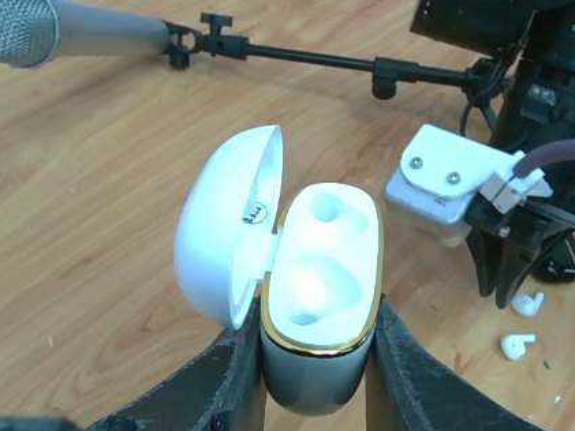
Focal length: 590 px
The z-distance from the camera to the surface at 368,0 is 0.678m.
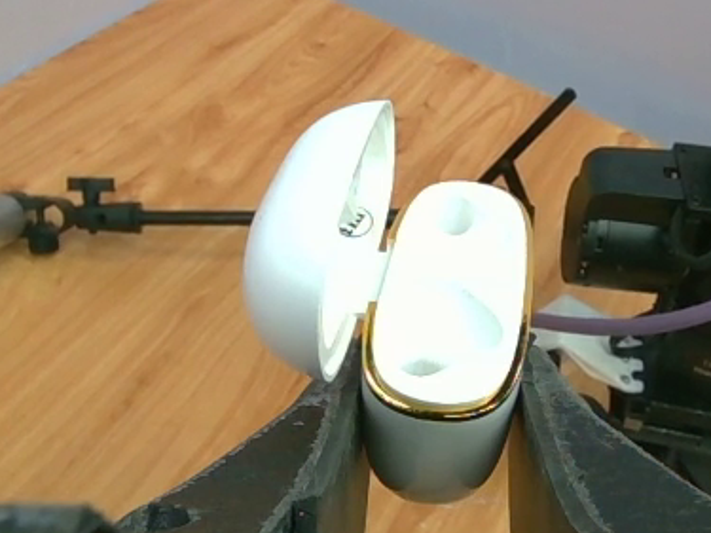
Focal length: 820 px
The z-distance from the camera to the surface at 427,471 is 0.113m.
